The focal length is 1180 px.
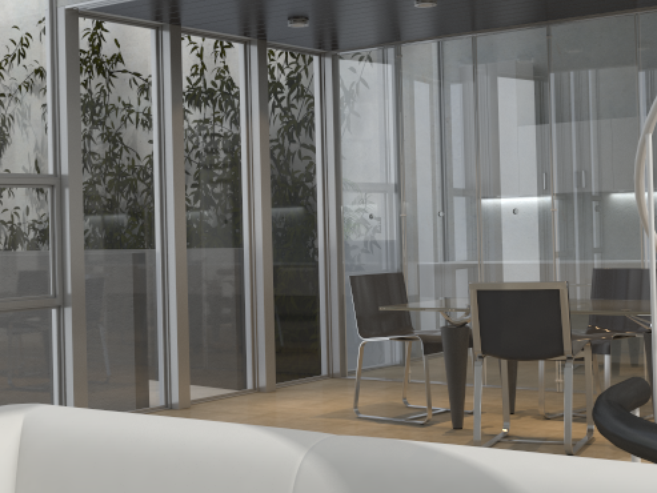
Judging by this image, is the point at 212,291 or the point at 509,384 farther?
the point at 212,291

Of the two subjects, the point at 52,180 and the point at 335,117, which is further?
the point at 335,117

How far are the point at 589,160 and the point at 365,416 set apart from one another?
245cm

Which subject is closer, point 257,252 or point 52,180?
point 52,180

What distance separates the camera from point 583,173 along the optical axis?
27.4ft

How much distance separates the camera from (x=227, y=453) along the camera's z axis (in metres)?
3.01

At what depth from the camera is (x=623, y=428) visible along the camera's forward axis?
3.12 m

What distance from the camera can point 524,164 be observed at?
866 cm

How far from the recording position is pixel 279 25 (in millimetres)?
8455

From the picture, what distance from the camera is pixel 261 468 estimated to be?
9.60 feet

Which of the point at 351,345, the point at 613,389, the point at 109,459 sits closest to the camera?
the point at 109,459

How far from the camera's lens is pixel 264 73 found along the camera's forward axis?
9.09 m

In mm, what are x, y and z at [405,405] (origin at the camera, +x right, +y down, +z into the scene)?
(529, 1083, 8066)

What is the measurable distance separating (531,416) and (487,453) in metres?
5.00

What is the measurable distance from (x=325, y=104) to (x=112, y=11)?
2.47 meters

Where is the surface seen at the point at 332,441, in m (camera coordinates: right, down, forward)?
(0.01, 0.48, 2.90)

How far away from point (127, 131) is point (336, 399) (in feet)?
7.93

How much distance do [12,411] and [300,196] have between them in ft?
20.0

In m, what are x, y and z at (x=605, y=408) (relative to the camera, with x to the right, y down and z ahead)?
(0.79, 0.46, 3.35)

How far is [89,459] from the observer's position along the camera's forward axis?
3295mm

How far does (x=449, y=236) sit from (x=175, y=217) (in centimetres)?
215

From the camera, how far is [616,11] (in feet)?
26.6

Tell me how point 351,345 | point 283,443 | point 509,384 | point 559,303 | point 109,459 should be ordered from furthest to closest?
point 351,345 → point 509,384 → point 559,303 → point 109,459 → point 283,443
